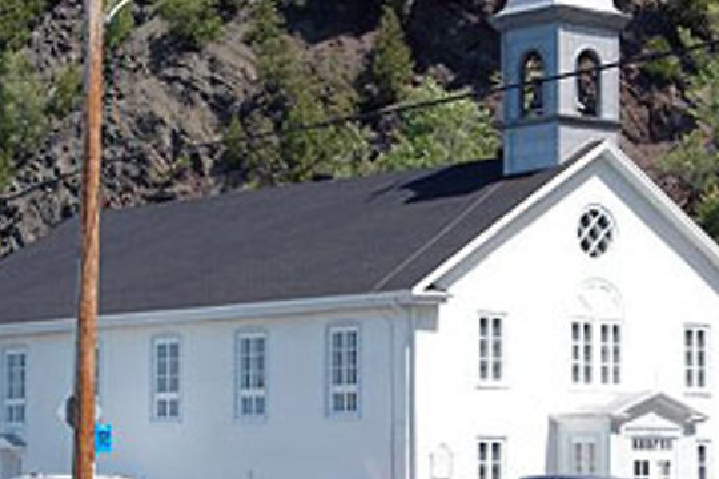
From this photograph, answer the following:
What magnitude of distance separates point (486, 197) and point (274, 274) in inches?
200

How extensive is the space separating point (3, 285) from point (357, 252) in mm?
14313

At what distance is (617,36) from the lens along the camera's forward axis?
160ft

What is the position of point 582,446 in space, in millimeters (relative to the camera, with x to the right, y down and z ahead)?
(4789, 4445, 46046)

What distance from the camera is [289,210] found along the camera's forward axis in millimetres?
53844

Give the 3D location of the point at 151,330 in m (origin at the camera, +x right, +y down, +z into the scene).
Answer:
(-4.87, 2.13, 50.12)

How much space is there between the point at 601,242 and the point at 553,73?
3933mm

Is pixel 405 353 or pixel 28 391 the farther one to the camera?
pixel 28 391

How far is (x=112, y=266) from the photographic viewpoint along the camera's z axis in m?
55.3

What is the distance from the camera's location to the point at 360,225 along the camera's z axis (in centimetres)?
4941

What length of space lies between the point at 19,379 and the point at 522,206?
15404 mm

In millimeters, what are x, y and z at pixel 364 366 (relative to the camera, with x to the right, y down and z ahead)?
(97, 2631, 44368)

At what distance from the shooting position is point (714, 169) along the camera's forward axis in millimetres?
79371

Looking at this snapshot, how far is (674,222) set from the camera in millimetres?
49171

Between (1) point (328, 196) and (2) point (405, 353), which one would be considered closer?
(2) point (405, 353)

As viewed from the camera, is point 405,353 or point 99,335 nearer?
point 405,353

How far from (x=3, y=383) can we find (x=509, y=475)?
15533 millimetres

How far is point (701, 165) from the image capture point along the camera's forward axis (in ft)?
260

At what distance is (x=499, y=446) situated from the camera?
45112mm

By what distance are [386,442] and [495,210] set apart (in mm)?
5691

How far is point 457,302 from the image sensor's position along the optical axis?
146ft
